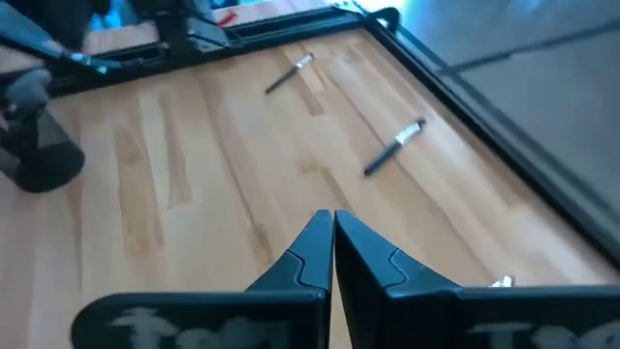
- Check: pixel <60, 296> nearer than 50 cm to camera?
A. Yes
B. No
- A.
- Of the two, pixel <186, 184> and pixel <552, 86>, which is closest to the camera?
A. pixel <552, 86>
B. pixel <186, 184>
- B.
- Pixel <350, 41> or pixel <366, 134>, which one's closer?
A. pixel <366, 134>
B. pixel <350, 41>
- A.
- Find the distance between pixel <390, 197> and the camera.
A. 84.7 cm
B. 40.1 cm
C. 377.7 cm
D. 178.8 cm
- B.
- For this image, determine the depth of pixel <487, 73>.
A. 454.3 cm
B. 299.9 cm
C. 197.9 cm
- C.
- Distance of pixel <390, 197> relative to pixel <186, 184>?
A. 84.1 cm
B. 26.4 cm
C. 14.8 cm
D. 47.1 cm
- B.
